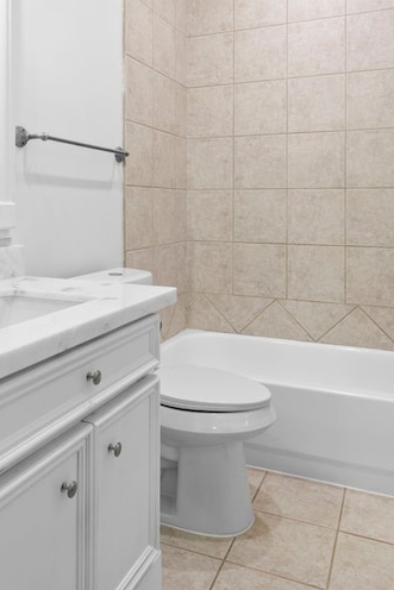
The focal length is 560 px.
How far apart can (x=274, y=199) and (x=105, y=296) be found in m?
1.74

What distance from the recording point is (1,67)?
4.95ft

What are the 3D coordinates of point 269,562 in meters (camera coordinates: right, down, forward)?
(0.20, 0.77, 1.86)

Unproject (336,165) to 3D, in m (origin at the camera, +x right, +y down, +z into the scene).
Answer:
(0.68, -0.65, 2.75)

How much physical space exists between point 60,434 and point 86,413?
0.08 metres

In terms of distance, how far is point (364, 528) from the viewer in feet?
6.78

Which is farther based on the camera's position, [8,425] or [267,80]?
[267,80]

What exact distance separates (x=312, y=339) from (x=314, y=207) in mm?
656

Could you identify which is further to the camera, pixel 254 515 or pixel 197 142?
pixel 197 142

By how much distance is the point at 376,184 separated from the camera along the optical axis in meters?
2.71

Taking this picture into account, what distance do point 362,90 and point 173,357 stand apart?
62.5 inches

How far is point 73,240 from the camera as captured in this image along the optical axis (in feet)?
6.44

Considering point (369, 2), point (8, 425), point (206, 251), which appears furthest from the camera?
point (206, 251)

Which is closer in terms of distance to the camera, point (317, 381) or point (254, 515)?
point (254, 515)

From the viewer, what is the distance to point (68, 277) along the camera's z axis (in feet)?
6.33

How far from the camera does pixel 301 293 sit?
9.54ft

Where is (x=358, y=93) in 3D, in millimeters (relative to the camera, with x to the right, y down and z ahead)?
(786, -985, 2657)

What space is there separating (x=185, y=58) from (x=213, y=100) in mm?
282

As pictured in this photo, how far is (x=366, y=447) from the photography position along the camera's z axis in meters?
2.30

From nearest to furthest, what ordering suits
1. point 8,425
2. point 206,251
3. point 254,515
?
point 8,425
point 254,515
point 206,251

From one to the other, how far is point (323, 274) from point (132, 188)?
1073 millimetres

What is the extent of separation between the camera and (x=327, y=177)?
278cm

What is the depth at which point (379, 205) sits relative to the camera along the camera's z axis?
2.72 metres
